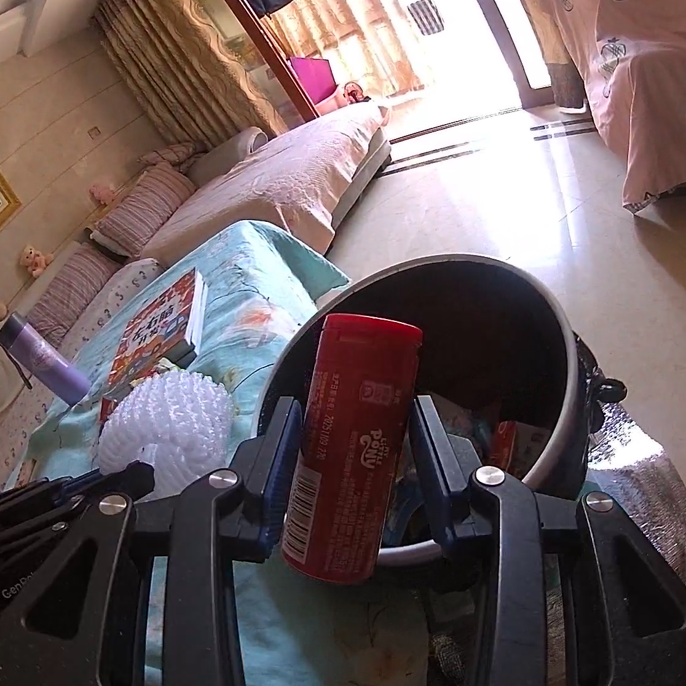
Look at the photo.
In a depth image where larger numbers mean farther from the camera, which would have the smaller value, the purple bottle at pixel (x=43, y=361) or the red tube?
=> The red tube.
A gripper sweeps horizontally across the image from the left edge to the right edge. Which does it pass first, the red tube or the purple bottle at pixel (x=43, y=361)?
=> The purple bottle.
Suppose a cable pulls the purple bottle at pixel (x=43, y=361) and the red tube toward the lens at the same speed. Does the red tube arrive first?
=> Yes.
Which way would a fan aimed from the purple bottle at pixel (x=43, y=361) at the red tube push the air, right or left as seen by the camera?
=> Right.
